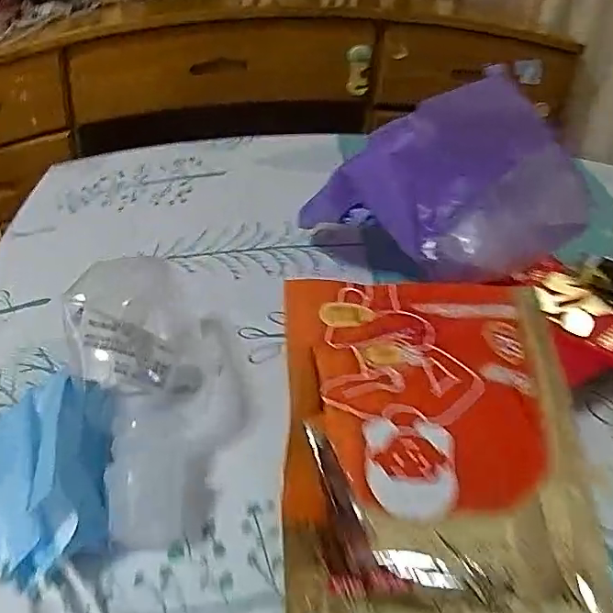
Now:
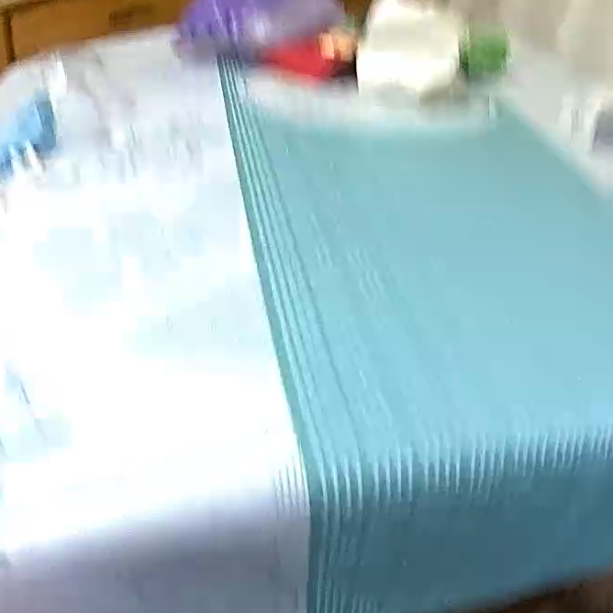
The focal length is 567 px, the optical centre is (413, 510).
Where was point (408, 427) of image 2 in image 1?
out of view
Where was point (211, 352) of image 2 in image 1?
out of view
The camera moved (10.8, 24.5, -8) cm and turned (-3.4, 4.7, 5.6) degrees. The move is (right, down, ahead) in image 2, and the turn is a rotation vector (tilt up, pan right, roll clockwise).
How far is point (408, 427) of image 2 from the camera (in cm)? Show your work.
Match in image 1: out of view, so can't triangulate
Depth by eye ≈ 18.3 cm
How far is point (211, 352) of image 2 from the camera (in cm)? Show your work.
Match in image 1: out of view, so can't triangulate
Depth by eye ≈ 18.5 cm
